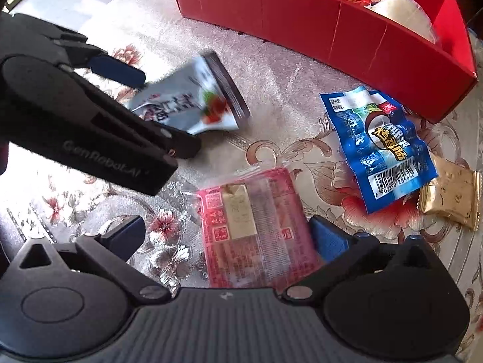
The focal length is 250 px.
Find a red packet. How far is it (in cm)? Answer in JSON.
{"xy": [258, 243], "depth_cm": 12.6}
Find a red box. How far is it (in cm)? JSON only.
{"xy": [430, 78], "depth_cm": 12.8}
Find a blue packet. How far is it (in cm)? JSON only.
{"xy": [389, 161], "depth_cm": 13.9}
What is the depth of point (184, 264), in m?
0.148
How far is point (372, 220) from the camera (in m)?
0.142
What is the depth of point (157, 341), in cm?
3.9
